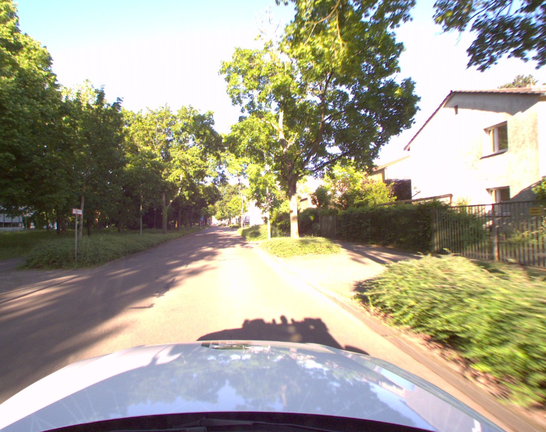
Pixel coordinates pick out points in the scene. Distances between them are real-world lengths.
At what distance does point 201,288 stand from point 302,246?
22.6ft

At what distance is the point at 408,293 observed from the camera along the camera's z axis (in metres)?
4.61

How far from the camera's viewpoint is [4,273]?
9113 mm

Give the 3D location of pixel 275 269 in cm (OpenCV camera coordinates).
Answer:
(2, 175, 1037)

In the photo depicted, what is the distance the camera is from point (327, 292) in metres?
6.90

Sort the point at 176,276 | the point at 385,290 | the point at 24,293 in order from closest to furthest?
the point at 385,290 → the point at 24,293 → the point at 176,276

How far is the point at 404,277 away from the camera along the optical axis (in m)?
4.91

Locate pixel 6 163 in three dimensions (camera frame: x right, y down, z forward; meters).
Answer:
(-12.49, -2.44, 12.80)

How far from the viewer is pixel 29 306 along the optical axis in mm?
5663

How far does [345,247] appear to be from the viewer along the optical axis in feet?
52.1

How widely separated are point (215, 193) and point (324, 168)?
149 feet

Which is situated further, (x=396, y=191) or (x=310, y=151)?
(x=396, y=191)

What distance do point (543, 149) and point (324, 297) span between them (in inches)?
532

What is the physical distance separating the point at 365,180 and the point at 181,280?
2439 cm

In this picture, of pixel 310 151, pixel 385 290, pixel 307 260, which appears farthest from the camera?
pixel 310 151

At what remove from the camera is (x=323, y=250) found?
1353 cm

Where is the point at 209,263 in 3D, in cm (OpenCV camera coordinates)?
(-260, 185, 1209)

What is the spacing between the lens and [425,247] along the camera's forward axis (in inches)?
512

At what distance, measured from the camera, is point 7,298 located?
6.32 meters

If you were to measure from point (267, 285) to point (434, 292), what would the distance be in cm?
421

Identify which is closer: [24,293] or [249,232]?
[24,293]

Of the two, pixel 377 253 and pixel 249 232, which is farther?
pixel 249 232

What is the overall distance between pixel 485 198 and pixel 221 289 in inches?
620
